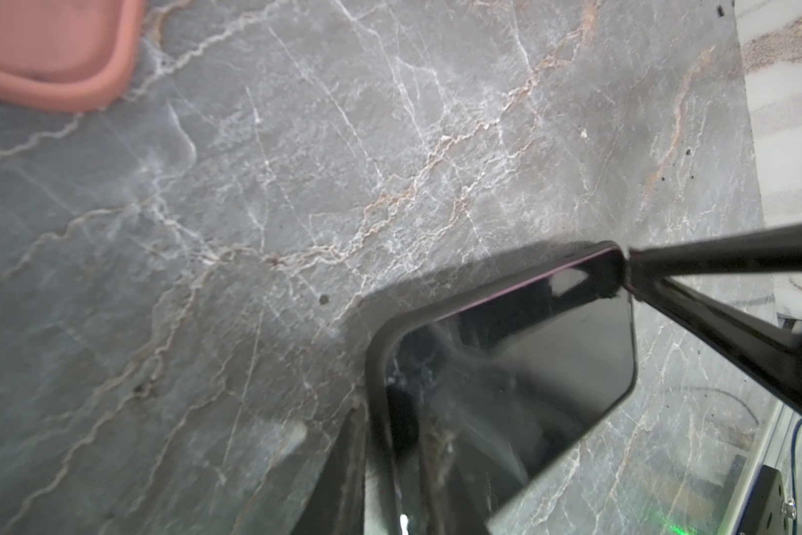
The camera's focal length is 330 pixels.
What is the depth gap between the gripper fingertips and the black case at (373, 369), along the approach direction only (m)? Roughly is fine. 0.01
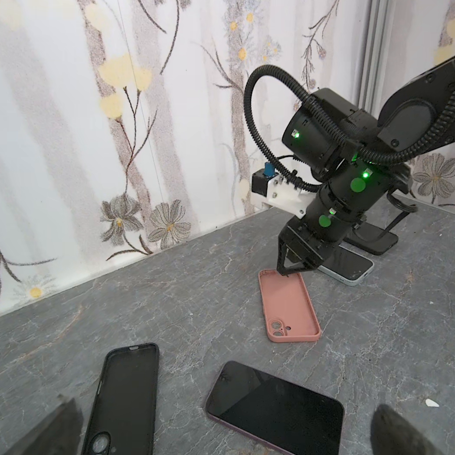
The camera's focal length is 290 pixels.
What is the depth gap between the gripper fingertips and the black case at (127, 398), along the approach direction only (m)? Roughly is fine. 0.18
